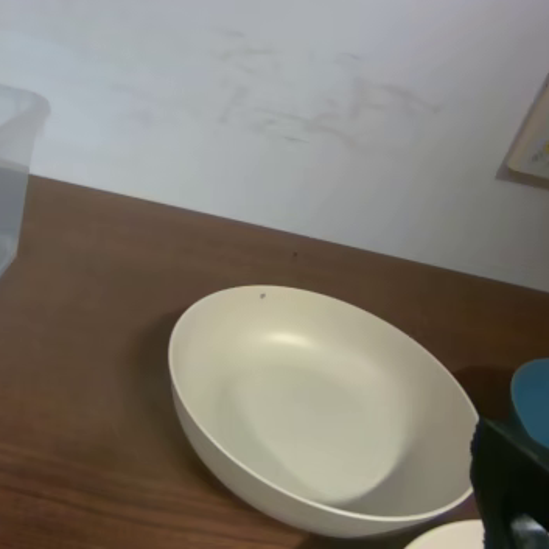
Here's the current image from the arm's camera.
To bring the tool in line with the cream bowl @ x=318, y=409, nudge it right.
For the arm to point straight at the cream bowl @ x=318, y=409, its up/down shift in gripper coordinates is 17.3 centimetres down.
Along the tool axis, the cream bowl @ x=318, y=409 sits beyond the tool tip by 21.7 centimetres.
